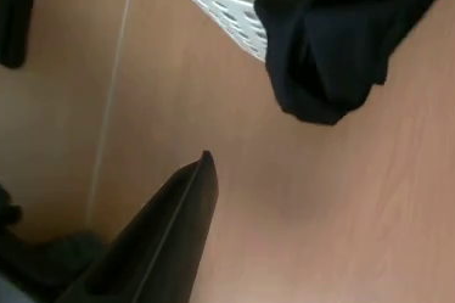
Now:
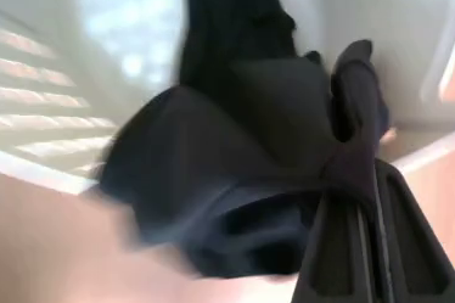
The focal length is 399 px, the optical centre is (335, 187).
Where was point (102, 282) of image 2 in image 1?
[240, 186]
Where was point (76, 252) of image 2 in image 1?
[222, 162]
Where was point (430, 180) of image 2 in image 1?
out of view
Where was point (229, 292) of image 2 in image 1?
[333, 198]
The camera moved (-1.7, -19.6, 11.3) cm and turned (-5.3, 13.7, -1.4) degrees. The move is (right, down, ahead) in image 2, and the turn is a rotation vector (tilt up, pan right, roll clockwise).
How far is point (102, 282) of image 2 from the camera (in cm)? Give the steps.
Match in image 1: (240, 186)
Lens distortion: small
Without the rotation = (240, 186) rotated by (5.3, -13.7, 1.4) degrees = (131, 143)
Disparity in y = 143 - 282 = -139 px
Pixels from centre = 143 - 187 = -44 px
Depth = (focal length * move down - pixels from centre * move ahead) / disparity = (399 * (-19.6) - (-44) * 11.3) / (-139) = (-7820.4 - (-497.2)) / (-139) = -7323.2 / (-139) = 52.7 cm
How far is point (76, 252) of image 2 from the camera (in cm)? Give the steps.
Match in image 1: (222, 162)
Lens distortion: too large to triangulate
Depth by eye: about 50.7 cm
